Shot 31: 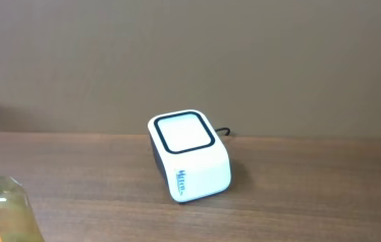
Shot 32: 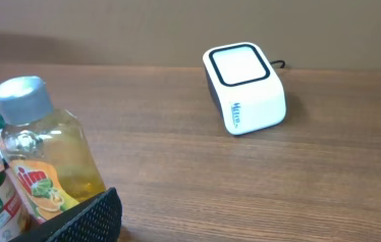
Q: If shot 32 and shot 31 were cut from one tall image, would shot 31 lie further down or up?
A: Up
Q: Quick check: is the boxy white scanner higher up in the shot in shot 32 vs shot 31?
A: Yes
